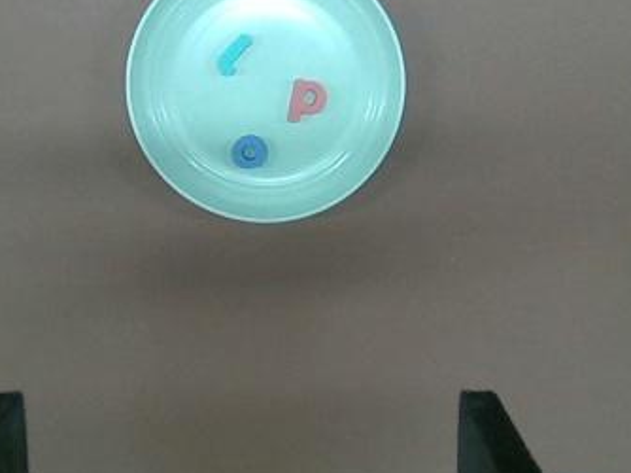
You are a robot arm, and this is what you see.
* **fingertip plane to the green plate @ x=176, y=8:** 365 millimeters.
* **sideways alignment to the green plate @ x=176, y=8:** Left: 71 millimeters.
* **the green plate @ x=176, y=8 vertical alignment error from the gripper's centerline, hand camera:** Up: 116 millimeters.
